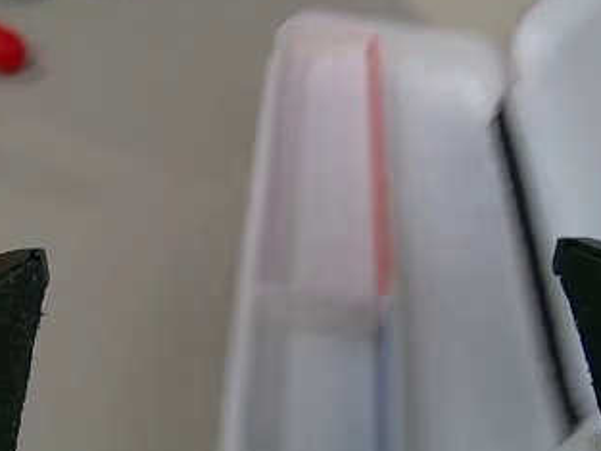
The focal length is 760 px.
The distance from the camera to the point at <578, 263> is 101 mm.
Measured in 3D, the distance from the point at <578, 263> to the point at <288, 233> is 140 mm.
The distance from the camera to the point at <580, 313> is 101 mm.
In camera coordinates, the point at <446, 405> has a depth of 208 mm.
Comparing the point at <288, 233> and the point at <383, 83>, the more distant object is the point at <383, 83>.
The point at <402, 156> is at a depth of 270 mm.
